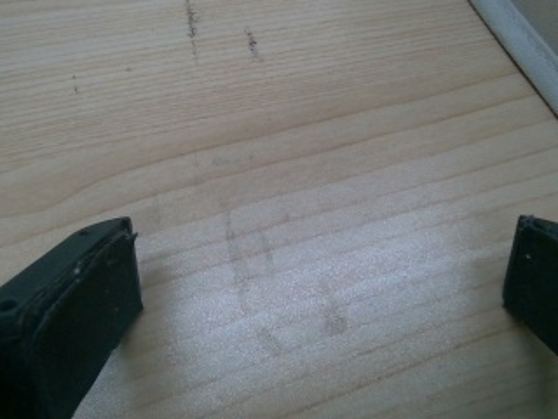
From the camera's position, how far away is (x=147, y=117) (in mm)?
129

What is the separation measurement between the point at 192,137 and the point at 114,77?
0.136ft

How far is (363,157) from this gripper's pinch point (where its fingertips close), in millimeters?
31

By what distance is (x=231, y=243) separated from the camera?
0.357ft

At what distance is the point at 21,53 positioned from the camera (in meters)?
0.143

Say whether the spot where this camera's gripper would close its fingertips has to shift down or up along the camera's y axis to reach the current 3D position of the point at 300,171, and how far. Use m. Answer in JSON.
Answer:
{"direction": "up", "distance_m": 0.019}

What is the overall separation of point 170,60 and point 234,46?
25mm

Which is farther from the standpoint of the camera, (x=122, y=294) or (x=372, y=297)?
(x=372, y=297)

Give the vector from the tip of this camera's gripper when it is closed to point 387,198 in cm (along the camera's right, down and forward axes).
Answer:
(2.3, -1.1, 0.1)

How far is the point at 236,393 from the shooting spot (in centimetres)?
9.2

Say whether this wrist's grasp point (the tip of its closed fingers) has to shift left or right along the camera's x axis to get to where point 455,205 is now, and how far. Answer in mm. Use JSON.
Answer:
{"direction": "right", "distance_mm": 44}

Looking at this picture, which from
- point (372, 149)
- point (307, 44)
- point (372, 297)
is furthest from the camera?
point (307, 44)

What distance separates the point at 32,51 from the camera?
0.471ft

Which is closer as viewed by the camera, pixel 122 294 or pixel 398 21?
pixel 122 294

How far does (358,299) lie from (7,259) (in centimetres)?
10.0

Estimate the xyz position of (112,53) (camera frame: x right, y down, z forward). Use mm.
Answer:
(-63, -59, 143)

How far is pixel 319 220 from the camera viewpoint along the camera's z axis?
0.112 meters

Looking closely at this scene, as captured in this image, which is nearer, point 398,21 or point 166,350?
point 166,350

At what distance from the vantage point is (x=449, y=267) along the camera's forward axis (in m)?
0.105

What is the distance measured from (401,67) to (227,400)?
0.405ft

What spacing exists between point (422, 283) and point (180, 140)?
0.087 metres

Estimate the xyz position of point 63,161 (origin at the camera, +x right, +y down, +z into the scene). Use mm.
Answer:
(-70, -16, 122)

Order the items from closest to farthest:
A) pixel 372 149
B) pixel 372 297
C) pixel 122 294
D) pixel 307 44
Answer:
pixel 122 294
pixel 372 297
pixel 372 149
pixel 307 44

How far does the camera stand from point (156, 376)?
9.4 centimetres

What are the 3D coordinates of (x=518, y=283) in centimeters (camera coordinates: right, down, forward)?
(5.4, 1.7, 8.4)

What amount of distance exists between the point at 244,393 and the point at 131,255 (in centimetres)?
4.3

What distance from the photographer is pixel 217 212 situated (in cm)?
11.3
